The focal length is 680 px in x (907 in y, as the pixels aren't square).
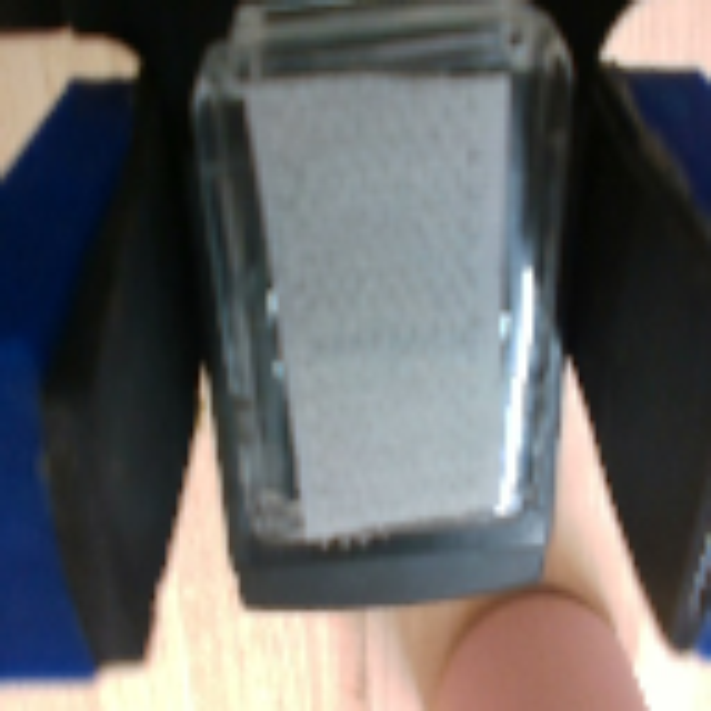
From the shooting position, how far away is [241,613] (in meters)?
0.251

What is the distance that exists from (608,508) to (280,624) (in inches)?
4.75

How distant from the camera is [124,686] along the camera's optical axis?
263 millimetres

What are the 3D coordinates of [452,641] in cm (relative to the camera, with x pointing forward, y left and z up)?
(25.6, -3.6, -8.0)

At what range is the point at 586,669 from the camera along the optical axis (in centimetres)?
22.1

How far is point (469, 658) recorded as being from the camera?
24.3 cm

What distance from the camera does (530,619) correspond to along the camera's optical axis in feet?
0.774

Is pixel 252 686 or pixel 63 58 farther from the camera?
pixel 252 686

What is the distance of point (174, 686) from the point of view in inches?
10.37

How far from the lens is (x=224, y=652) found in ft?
0.846

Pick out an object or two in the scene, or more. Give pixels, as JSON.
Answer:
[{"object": "basket", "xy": [374, 308]}]

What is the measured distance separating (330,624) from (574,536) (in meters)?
0.091

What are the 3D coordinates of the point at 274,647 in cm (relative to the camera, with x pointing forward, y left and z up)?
(25.8, 3.0, -8.2)

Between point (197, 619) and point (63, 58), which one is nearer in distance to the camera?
point (63, 58)

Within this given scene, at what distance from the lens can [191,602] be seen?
24.9 cm

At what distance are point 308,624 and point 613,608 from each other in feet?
0.365

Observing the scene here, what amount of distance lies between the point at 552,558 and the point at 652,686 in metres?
0.067
